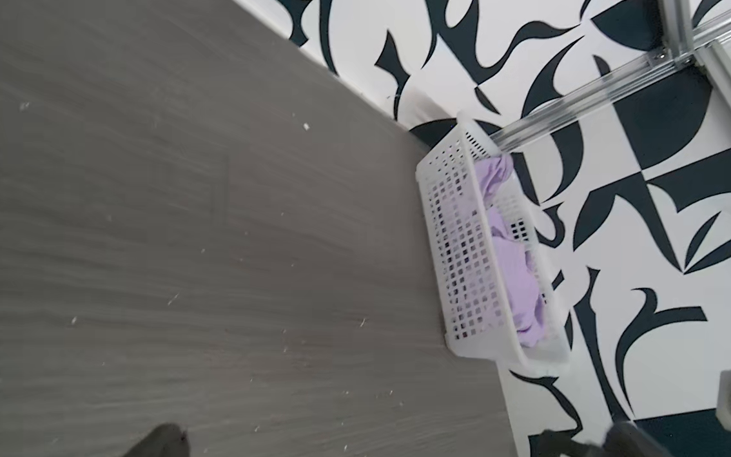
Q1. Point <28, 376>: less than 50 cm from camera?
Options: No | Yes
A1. Yes

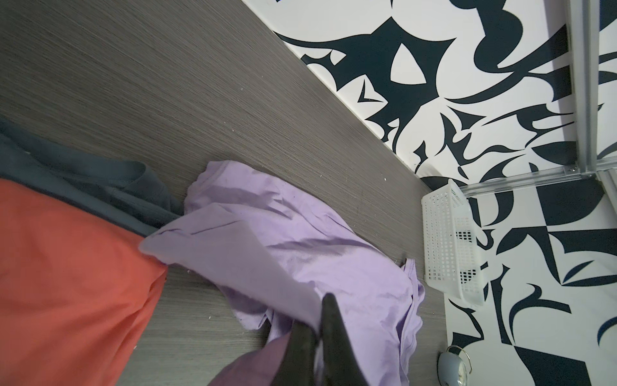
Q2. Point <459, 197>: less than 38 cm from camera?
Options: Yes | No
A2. No

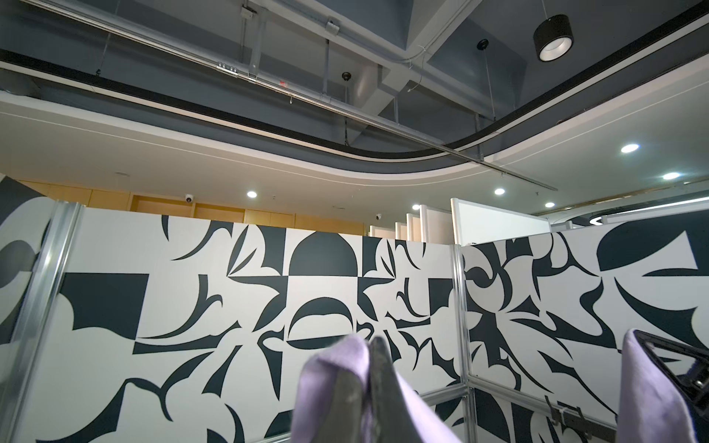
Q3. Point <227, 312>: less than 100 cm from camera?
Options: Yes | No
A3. Yes

